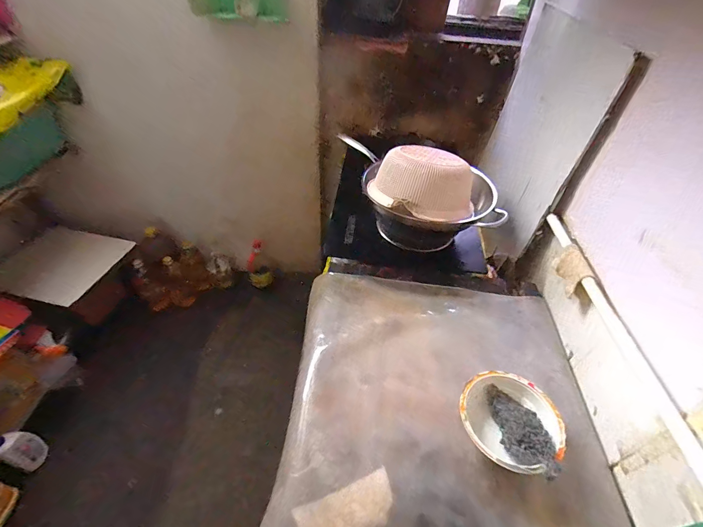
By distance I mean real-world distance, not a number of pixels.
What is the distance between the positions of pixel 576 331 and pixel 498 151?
68.2cm

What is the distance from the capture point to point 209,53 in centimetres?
110.9

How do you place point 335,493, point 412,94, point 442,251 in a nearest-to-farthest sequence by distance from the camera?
point 335,493
point 442,251
point 412,94

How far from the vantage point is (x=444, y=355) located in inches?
27.90

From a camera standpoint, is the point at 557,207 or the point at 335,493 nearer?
the point at 335,493

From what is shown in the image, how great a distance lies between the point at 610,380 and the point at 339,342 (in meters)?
0.47

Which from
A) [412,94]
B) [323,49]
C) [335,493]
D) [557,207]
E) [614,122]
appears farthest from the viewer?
[412,94]

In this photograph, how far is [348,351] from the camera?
0.69 meters

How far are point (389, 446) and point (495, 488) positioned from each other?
0.17m

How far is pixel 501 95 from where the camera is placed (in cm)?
133.5

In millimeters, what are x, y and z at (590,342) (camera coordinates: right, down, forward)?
(444, 148, 653)

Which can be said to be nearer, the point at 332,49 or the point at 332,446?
the point at 332,446

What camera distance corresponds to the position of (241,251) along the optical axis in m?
1.79

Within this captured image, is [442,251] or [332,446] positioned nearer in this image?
[332,446]

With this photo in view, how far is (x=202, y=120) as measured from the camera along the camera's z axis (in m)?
1.27

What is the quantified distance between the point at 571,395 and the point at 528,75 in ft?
2.96

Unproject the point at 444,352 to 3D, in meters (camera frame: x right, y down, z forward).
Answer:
(0.190, 0.181, 0.715)

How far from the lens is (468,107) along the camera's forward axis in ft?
4.61

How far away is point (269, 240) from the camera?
1.79 m

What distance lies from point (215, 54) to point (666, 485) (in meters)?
1.44

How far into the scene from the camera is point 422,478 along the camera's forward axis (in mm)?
537

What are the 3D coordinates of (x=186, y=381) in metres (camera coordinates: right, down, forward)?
(-0.570, 0.408, 1.214)

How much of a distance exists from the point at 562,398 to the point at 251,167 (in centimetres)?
143.5
